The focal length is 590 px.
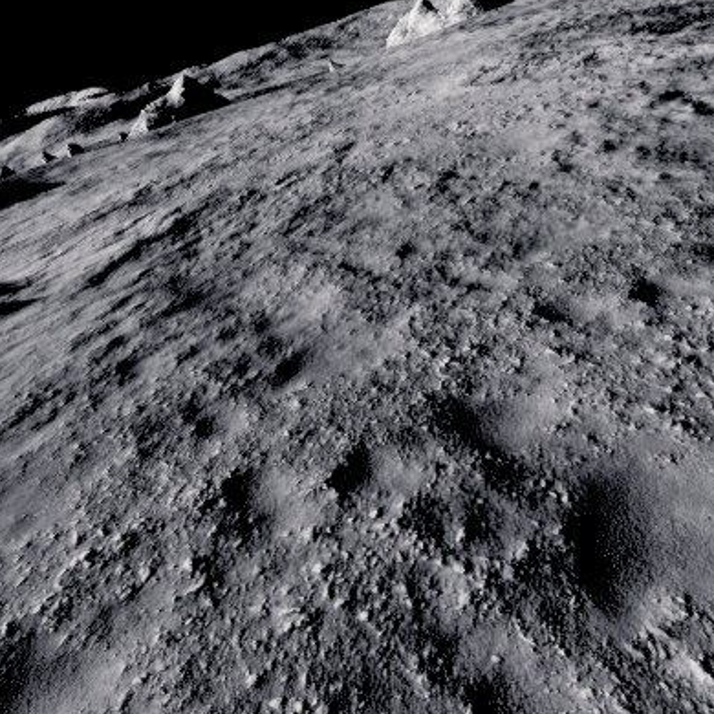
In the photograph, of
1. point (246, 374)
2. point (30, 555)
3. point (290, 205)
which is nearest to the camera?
point (30, 555)

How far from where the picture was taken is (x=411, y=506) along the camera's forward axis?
4630 millimetres

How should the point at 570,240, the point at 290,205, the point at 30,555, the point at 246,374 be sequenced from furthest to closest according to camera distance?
1. the point at 290,205
2. the point at 570,240
3. the point at 246,374
4. the point at 30,555

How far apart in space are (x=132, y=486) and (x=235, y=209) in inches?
508

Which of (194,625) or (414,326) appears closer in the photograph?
(194,625)

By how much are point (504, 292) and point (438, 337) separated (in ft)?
4.28

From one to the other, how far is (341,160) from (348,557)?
55.5 feet

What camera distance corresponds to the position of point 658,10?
99.5ft

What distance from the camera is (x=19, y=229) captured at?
26.5m

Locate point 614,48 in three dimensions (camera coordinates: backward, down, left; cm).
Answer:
(-2358, -1176, -961)

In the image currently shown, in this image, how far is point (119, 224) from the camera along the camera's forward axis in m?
20.3

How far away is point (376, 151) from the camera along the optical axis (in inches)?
745

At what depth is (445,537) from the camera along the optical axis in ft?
14.1

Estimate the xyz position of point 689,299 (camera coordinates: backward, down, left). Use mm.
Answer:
(-6637, -612, -3441)

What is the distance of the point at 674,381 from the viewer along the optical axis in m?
5.45

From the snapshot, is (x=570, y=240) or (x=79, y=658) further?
(x=570, y=240)

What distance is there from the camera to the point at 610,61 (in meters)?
21.3

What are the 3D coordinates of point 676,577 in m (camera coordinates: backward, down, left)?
(-3.73, 1.30, -1.86)

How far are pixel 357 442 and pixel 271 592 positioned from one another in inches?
70.9

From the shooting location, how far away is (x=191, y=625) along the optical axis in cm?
389

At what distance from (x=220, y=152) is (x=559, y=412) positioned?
29.4 metres

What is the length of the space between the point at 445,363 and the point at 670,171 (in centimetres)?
635

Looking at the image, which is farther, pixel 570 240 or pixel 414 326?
pixel 570 240
